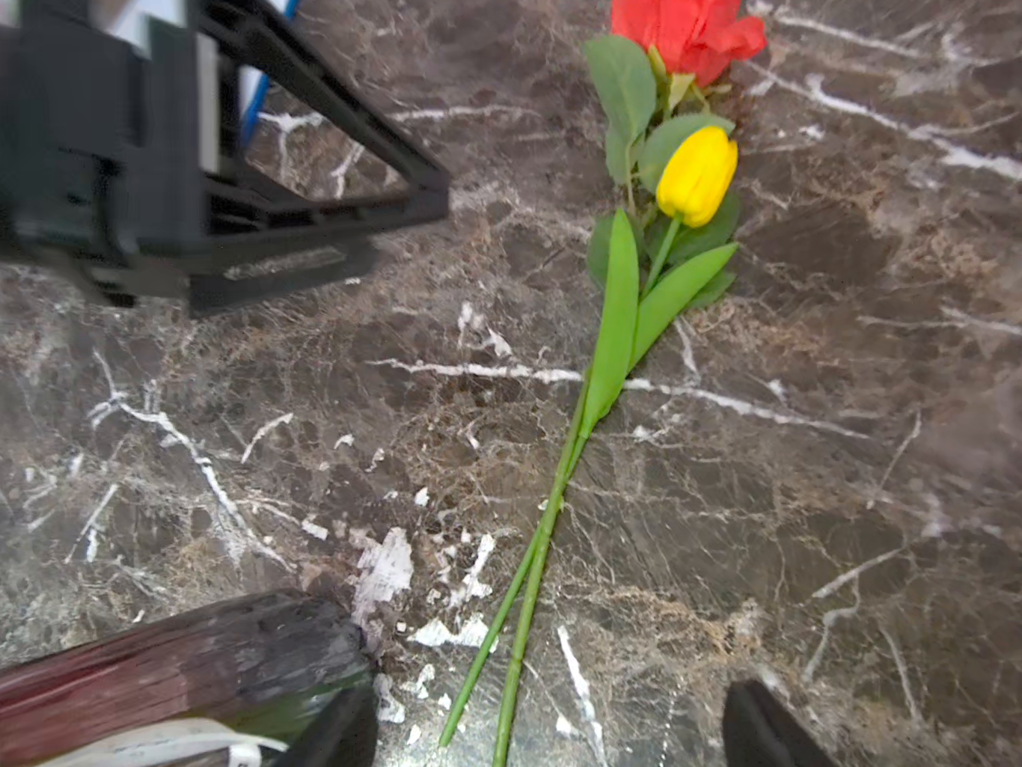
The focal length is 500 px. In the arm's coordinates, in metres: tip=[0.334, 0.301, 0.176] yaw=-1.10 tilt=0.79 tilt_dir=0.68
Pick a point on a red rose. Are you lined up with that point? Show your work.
Red rose: pixel (678, 15)
Spot straight below the gripper: (610, 644)
Offset right in the image ≈ 0.051 m
Offset up in the image ≈ 0.299 m
Image right, in the arm's axes = (cos(yaw), sin(yaw)) = (cos(-1.10), sin(-1.10)) = (0.454, -0.891)
Image up, in the arm's axes = (-sin(yaw), cos(yaw)) = (0.891, 0.454)
Move = offset right × image right + offset up × image up = 0.051 × (0.454, -0.891) + 0.299 × (0.891, 0.454) = (0.290, 0.090) m
New position = tip + move = (0.334, 0.301) + (0.290, 0.090) = (0.624, 0.391) m
Length of the move = √(0.290² + 0.090²) = 0.304 m
Lined up (within 0.02 m)? 0.304 ≥ 0.02, so no
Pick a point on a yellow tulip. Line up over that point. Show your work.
Yellow tulip: pixel (698, 174)
Spot straight below the gripper: (610, 644)
Offset right in the image ≈ 0.056 m
Offset up in the image ≈ 0.214 m
Image right, in the arm's axes = (cos(yaw), sin(yaw)) = (cos(-1.10), sin(-1.10)) = (0.454, -0.891)
Image up, in the arm's axes = (-sin(yaw), cos(yaw)) = (0.891, 0.454)
Move = offset right × image right + offset up × image up = 0.056 × (0.454, -0.891) + 0.214 × (0.891, 0.454) = (0.216, 0.047) m
New position = tip + move = (0.334, 0.301) + (0.216, 0.047) = (0.550, 0.348) m
Length of the move = √(0.216² + 0.047²) = 0.221 m
Lined up to begin with (within 0.02 m)? 0.221 ≥ 0.02, so no
